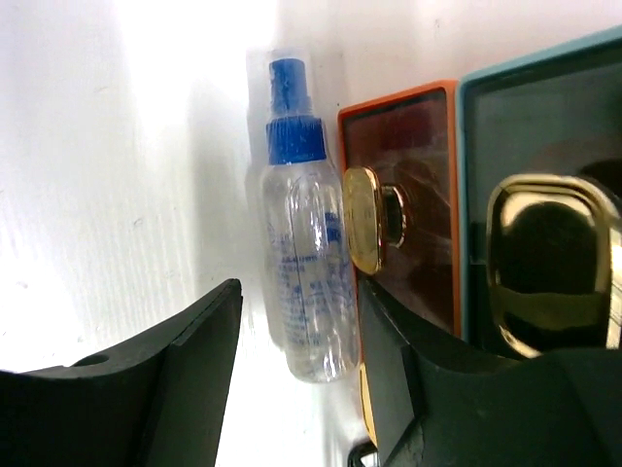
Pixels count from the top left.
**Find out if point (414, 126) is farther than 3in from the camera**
yes

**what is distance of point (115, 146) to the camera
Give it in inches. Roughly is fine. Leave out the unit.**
6

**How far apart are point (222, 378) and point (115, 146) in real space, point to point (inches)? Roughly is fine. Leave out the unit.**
4

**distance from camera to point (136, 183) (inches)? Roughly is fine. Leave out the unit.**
6

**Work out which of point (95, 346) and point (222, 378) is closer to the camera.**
point (222, 378)

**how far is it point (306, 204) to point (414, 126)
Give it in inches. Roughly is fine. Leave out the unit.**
2

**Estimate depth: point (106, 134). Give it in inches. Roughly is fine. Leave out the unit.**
5

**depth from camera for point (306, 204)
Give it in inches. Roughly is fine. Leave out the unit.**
6

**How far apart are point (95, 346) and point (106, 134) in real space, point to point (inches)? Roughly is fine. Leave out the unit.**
3

